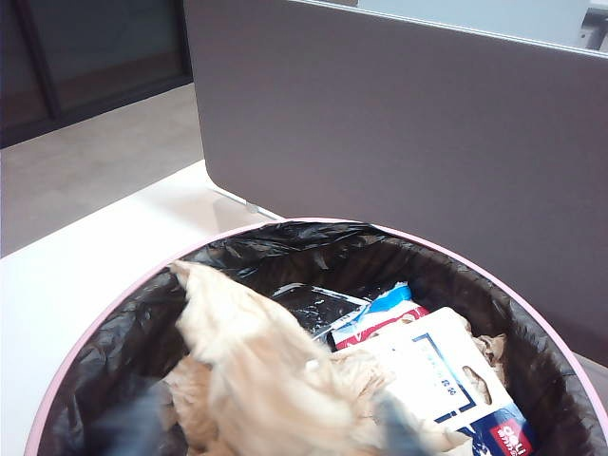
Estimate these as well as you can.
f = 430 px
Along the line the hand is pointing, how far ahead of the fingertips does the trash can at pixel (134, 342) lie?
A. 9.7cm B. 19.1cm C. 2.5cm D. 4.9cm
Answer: A. 9.7cm
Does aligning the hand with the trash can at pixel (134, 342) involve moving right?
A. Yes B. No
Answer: B. No
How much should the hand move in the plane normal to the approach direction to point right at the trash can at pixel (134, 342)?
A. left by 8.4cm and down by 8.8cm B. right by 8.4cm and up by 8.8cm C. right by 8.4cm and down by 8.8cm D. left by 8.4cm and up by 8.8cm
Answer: A. left by 8.4cm and down by 8.8cm
